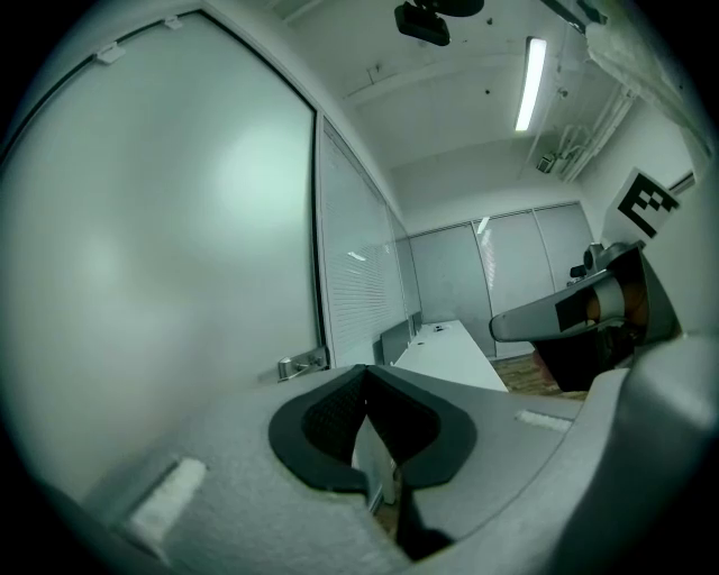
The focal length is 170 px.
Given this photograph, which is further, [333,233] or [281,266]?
[333,233]

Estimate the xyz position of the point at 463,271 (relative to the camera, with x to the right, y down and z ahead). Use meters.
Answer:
(1.544, -0.202, 2.345)

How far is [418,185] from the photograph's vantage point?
265.8cm

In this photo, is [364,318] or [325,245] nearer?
[325,245]

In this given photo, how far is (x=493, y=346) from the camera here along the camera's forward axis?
2024mm

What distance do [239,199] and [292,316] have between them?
345 millimetres

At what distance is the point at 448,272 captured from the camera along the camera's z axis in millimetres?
2434

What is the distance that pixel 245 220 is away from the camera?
36.1 centimetres

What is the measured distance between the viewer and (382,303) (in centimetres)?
109.5

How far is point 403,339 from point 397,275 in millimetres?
582

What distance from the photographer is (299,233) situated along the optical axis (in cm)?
53.9

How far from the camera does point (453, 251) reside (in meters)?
2.43

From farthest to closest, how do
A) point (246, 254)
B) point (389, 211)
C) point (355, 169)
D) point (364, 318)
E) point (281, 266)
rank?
point (389, 211)
point (355, 169)
point (364, 318)
point (281, 266)
point (246, 254)

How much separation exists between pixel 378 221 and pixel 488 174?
2.55 meters

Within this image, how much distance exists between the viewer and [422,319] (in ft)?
8.23

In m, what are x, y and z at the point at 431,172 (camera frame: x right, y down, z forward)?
(1.249, -2.000, 2.566)

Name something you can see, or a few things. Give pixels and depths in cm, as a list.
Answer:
- handle (301,363): 43.8 cm

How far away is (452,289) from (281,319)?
252.7cm
